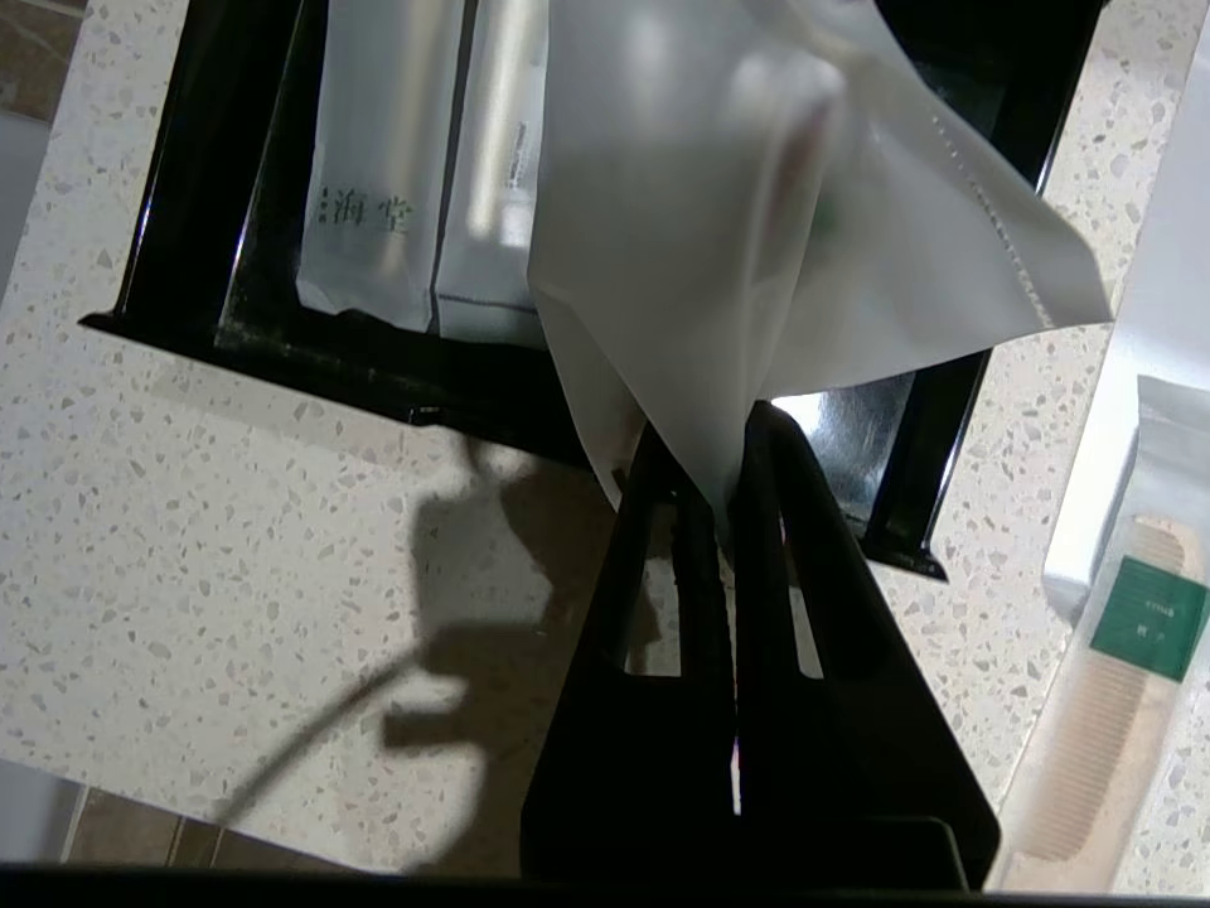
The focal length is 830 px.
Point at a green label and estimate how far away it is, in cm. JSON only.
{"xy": [1153, 631], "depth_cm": 23.1}
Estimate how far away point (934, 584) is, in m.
0.235
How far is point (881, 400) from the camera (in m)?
0.233
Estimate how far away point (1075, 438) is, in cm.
23.4
